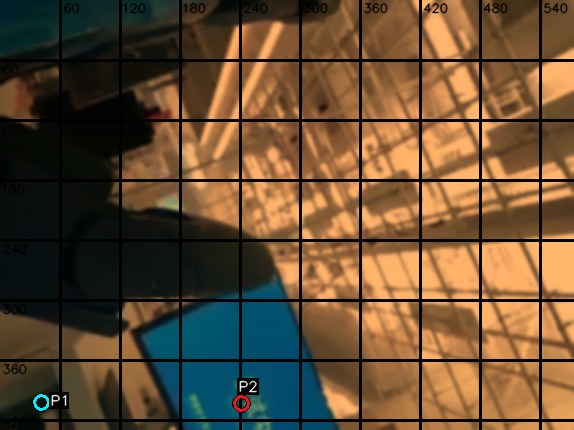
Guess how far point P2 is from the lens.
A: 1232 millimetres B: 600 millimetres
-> A
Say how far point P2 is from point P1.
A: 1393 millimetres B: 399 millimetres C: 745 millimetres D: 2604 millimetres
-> B
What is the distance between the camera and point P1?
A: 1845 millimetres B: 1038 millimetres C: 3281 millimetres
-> B
